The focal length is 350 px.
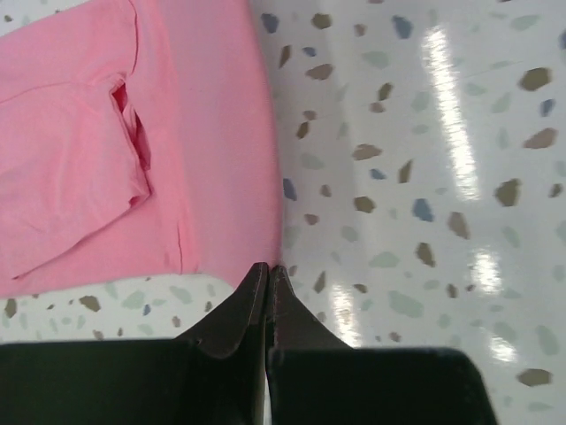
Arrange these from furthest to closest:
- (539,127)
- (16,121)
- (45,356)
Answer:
(16,121)
(539,127)
(45,356)

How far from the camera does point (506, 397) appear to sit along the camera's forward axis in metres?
0.240

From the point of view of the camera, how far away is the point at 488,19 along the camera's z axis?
236 mm

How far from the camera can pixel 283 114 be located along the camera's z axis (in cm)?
27.5

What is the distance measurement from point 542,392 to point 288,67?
29.8cm

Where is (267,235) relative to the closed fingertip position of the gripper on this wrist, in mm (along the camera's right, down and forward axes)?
(-6, -11, 89)

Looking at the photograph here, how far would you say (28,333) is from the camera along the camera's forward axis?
34.9 cm

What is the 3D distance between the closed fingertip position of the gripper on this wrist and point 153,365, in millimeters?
116

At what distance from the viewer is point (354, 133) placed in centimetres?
26.2

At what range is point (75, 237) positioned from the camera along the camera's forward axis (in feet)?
1.041

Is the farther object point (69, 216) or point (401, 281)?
point (69, 216)

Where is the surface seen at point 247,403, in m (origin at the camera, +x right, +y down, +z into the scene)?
(-0.008, 0.036, 0.065)

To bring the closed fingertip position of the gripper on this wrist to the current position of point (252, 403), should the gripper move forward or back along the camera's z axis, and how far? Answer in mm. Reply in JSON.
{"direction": "back", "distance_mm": 77}

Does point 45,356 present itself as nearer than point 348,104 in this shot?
Yes

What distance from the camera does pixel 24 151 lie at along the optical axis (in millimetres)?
332

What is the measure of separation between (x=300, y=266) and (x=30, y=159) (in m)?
0.281

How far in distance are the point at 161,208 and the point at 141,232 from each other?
3.0 cm

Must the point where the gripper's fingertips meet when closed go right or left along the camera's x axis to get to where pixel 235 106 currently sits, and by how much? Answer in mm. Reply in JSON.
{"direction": "left", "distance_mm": 31}

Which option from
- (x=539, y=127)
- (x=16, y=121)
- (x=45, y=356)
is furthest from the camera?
(x=16, y=121)

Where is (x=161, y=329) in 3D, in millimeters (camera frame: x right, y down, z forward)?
(-115, 103, 310)

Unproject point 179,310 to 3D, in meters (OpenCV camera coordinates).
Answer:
(-0.097, 0.084, 0.304)

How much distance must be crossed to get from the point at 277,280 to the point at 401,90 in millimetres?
195

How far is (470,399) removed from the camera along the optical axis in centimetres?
3.1

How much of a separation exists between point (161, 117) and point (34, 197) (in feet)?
0.517

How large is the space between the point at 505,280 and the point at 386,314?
0.085m

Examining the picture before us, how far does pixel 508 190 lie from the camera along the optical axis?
236 millimetres

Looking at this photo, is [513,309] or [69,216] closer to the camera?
[513,309]
